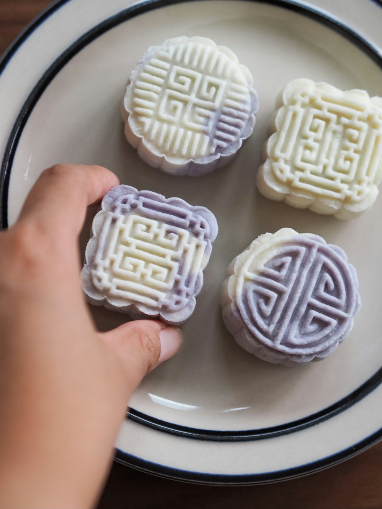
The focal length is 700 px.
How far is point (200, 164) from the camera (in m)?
0.261
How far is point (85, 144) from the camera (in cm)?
27.1
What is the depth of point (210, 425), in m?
0.261
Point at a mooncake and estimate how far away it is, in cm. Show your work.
Position in the image: (188, 105)
Edges: (166, 171), (212, 41)
Size in pixels = sqrt((212 - 166)^2 + (171 - 41)^2) = 138 px
Physical size ≈ 5.2 cm
Depth = focal length * physical size / size in pixels = 700 * 5.2 / 138 = 26.4 cm
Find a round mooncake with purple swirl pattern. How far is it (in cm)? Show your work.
Position in the image: (290, 297)
Edges: (224, 319), (356, 277)
Size in pixels = sqrt((356 - 224)^2 + (319 - 277)^2) = 139 px
Physical size ≈ 5.0 cm
Depth = focal length * physical size / size in pixels = 700 * 5.0 / 139 = 25.2 cm
